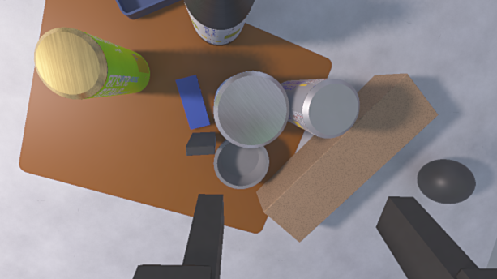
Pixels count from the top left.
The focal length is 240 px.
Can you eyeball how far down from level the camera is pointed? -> 75 degrees
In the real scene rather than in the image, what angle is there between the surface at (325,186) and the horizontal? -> 0 degrees
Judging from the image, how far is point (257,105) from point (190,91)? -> 13 cm
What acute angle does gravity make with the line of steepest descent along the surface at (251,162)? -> 89 degrees
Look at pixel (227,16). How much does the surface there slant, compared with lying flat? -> 60 degrees
